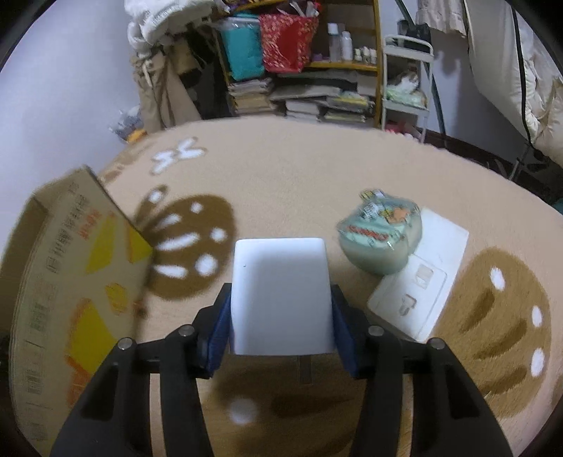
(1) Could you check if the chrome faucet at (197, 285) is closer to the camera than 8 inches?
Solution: I don't see the chrome faucet anywhere in the frame.
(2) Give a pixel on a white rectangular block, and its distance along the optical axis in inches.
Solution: (282, 295), 4 inches
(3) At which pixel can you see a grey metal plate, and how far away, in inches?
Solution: I can't see the grey metal plate here.
